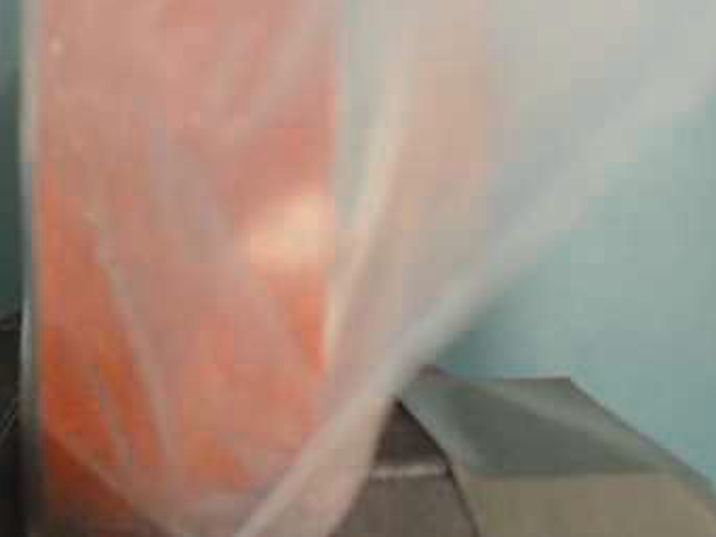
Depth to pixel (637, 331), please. 6.8 inches.
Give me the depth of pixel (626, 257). 6.8 inches.
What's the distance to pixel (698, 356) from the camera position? 6.8 inches.
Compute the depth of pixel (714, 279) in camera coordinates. 6.8 inches.
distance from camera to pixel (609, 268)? 6.8 inches.
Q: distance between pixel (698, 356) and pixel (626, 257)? 0.6 inches.
